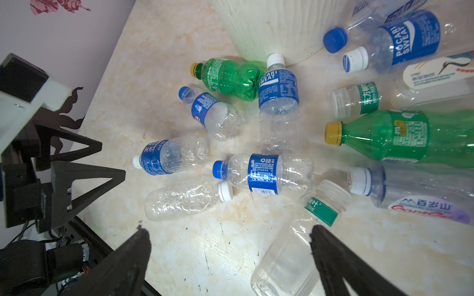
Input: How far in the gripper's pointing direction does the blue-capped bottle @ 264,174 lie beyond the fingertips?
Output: Something like 12.6 cm.
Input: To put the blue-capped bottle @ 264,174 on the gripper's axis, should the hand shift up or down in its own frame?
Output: Move the gripper down.
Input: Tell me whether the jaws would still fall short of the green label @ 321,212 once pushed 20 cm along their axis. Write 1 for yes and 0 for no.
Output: 0
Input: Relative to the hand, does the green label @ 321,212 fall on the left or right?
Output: Right, no doubt.
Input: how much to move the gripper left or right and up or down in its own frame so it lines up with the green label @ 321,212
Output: Shift 11.9 cm to the right and 8.4 cm down.
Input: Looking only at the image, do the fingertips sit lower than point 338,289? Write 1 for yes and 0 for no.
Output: 0.
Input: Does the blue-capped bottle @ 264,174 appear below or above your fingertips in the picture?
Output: In the picture, the blue-capped bottle @ 264,174 is above the fingertips.
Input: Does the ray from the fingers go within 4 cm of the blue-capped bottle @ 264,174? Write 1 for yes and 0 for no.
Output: 0
